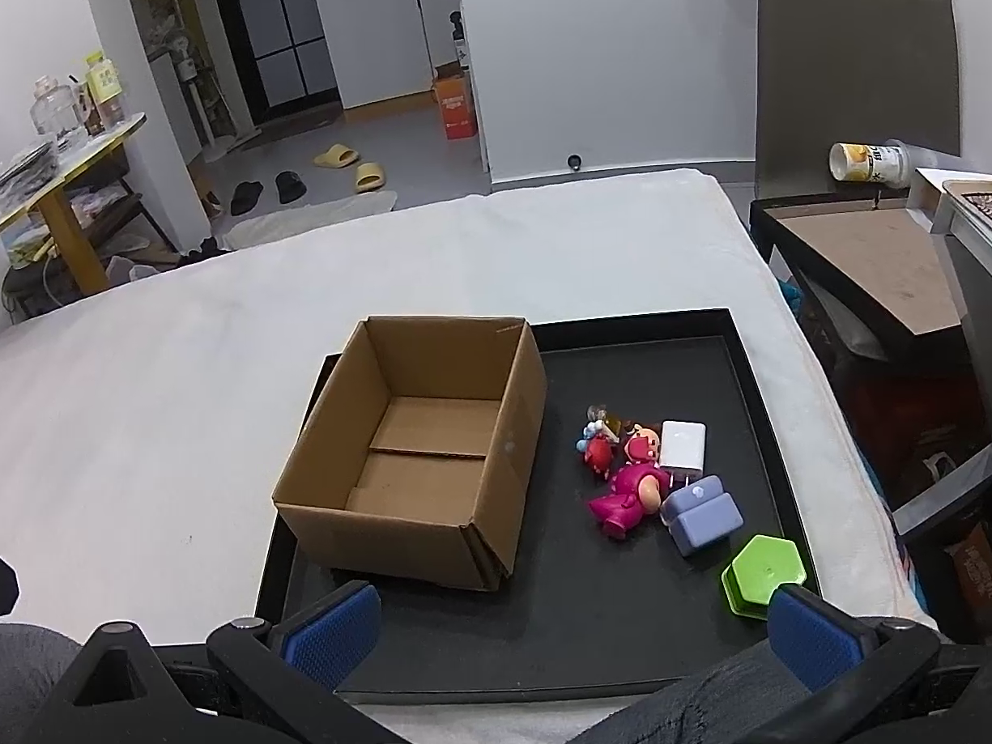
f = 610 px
The estimated width of the pink figurine at pixel column 637, row 489 is 37 millimetres.
The longest visible dimension of the pink figurine at pixel column 637, row 489 is 59 millimetres.
The vector from the white charger at pixel column 683, row 438 to the black tray at pixel column 593, row 614 has a length of 151 millimetres.
